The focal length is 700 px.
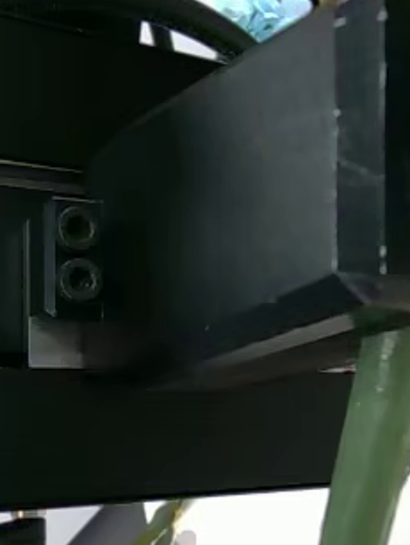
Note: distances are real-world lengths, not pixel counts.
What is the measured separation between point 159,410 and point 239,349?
0.097 ft

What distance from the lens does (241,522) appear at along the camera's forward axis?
58.2 centimetres

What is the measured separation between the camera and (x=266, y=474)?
0.11m

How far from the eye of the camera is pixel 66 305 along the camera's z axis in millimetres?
91

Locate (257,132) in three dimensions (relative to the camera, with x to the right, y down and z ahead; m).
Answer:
(0.005, -0.013, 0.069)

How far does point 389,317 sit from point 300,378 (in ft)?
0.16

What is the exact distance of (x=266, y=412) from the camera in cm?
10.7

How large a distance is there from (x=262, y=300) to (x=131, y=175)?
0.098 ft

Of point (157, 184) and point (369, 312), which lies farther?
point (157, 184)

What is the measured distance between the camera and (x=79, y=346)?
97 millimetres

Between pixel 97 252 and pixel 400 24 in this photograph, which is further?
pixel 97 252

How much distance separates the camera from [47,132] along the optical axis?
10.1 cm

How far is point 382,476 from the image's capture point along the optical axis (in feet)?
0.22

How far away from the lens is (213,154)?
0.07 meters

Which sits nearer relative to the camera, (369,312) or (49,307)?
(369,312)

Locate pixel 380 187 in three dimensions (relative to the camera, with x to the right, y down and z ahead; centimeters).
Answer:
(1.4, -0.7, 5.8)

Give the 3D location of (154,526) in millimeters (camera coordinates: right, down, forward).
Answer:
(-52, 255, 679)

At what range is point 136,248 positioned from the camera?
87mm
